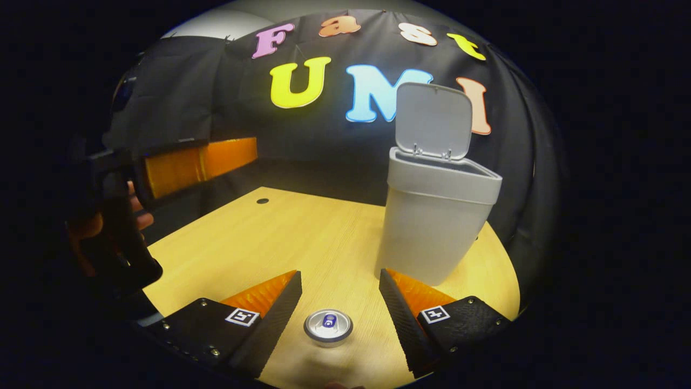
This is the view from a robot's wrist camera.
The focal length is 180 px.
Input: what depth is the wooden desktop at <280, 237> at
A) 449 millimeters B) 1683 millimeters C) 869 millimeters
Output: A
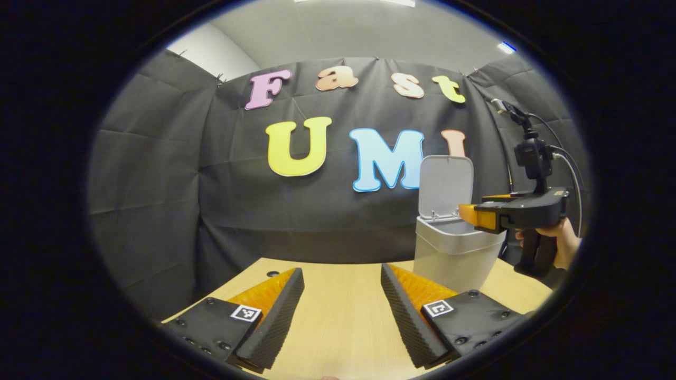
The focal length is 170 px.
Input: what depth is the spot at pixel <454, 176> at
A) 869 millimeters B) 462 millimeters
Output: B
